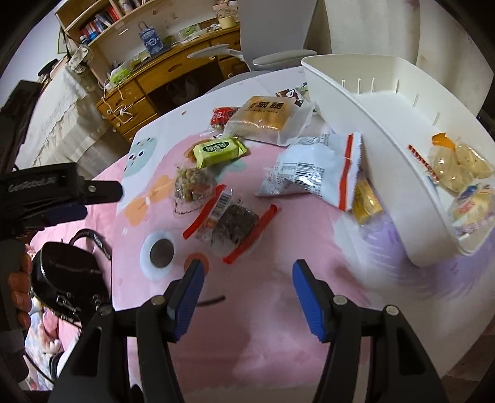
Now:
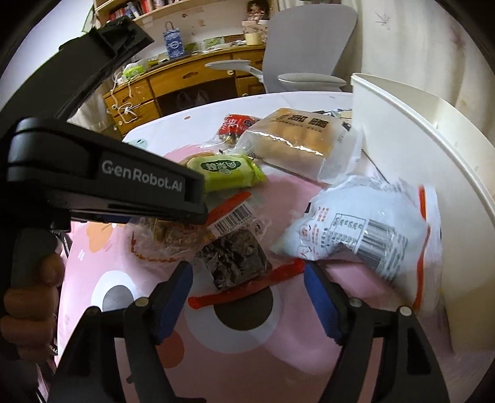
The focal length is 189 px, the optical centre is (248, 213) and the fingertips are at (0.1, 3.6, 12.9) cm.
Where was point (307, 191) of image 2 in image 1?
[273, 153]
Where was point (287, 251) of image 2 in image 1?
[264, 192]
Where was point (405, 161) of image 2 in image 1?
[343, 119]
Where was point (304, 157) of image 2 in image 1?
[267, 132]
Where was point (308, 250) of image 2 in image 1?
[274, 188]
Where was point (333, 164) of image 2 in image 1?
[287, 133]
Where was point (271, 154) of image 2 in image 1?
[247, 133]
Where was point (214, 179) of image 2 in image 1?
[212, 156]
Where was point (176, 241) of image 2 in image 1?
[200, 197]
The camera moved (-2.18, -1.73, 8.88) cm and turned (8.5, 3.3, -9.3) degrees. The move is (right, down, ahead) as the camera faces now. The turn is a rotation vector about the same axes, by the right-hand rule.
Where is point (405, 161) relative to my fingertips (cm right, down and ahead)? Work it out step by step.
Match in image 1: (343, 119)
Lens distortion: too large to triangulate
Depth by eye ≈ 12.0 cm
Right of the camera ≈ 14.0 cm
Down from the camera ≈ -4.6 cm
From the fingertips = (right, down, depth) − fingertips = (14.0, -4.6, 12.0) − (0.1, 3.6, 12.9) = (13.9, -8.2, -0.9) cm
Is that point where the fingertips would close? no
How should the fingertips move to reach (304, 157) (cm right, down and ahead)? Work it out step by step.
Match in image 1: (267, 132)
Lens distortion: small
With the camera's turn undone = (267, 132) rotated by (-8.5, -3.3, 9.3) degrees = (265, 167)
Shift in x = 265 − 304 = -39 px
Pixels from centre = 265 − 248 = 17 px
Depth = (focal length × move right − pixels from centre × move ahead) ÷ shift = (189 × (-2.18) − 17 × 8.88) ÷ (-39) = (-412.02 − 150.96) ÷ (-39) = -562.98 ÷ (-39) = 14.4 cm
Right of the camera ≈ 4.5 cm
Down from the camera ≈ -4.5 cm
From the fingertips = (right, down, depth) − fingertips = (4.5, -4.5, 14.4) − (0.1, 3.6, 12.9) = (4.4, -8.1, 1.5) cm
Is that point where the fingertips would close? no
